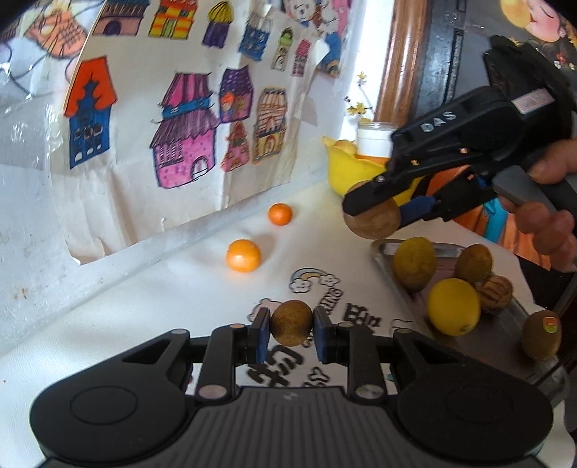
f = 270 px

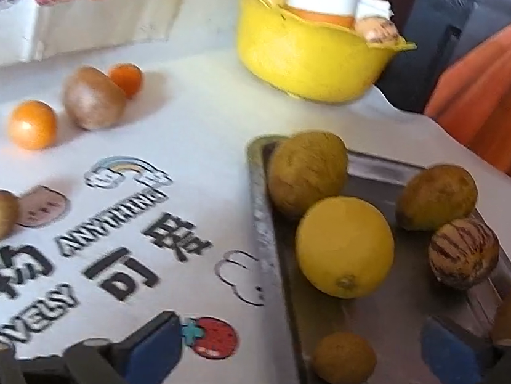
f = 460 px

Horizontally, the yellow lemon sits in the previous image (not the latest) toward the right.
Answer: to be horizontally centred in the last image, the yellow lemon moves left.
